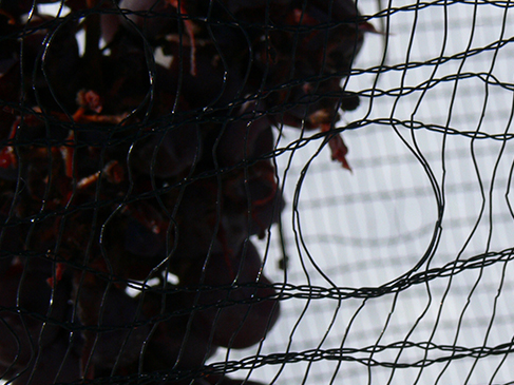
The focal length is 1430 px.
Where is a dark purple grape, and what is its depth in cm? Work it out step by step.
Location: (235, 300)
Opposite edges: (236, 348), (244, 246)
Size in pixels = sqrt((244 - 236)**2 + (348 - 246)**2) = 102 px
Physical size ~ 1.7 cm
Distance from the camera = focal length * physical size / size in pixels = 1430 * 1.7 / 102 = 23.8 cm
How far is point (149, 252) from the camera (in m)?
0.235
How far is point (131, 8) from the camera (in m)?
0.232
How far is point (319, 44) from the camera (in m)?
0.241
